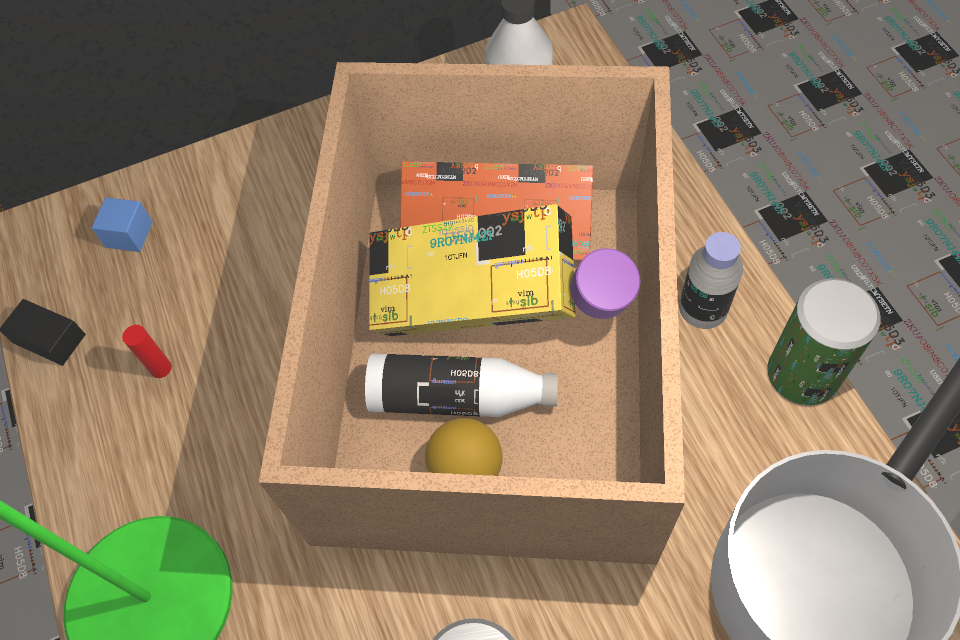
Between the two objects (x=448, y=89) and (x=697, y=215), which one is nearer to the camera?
(x=448, y=89)

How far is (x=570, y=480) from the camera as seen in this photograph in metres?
0.659

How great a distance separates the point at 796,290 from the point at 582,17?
793 millimetres

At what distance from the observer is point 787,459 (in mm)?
736

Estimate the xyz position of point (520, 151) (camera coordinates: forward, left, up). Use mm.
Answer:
(934, -40, 167)

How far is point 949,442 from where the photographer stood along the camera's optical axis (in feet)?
5.039

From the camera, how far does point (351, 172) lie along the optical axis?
2.874 feet

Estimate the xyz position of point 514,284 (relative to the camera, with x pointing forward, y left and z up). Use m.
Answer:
(0.817, -0.030, 0.031)

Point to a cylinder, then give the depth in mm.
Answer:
[147,351], 862 mm

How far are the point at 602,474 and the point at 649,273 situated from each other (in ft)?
0.598

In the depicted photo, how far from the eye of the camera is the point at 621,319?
90.7 centimetres

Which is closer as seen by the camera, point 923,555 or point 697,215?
point 923,555

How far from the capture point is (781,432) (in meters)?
0.847

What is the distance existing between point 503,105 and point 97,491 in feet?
1.683

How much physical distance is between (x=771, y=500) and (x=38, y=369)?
699 millimetres

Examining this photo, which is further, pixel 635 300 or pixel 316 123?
pixel 316 123

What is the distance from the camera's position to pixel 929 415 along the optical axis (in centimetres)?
73.9

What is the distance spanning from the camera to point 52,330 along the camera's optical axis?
0.902 m
